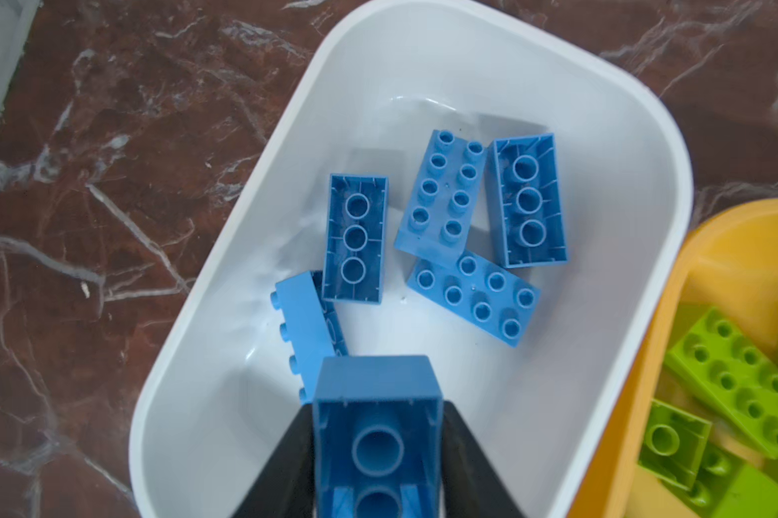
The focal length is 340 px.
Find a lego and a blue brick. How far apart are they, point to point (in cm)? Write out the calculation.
Lego: pixel (523, 198), depth ≈ 18.2 cm
Blue brick: pixel (377, 402), depth ≈ 8.3 cm
Difference across the image ≈ 9.7 cm
Depth difference = 18.2 − 8.3 = 9.9 cm
Distance = √(difference across the image² + depth difference²) = √(9.7² + 9.9²) = 13.9 cm
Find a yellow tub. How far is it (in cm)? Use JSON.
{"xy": [773, 254], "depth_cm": 16.2}
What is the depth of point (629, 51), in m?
0.204
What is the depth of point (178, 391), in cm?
14.8
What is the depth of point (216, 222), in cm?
21.0
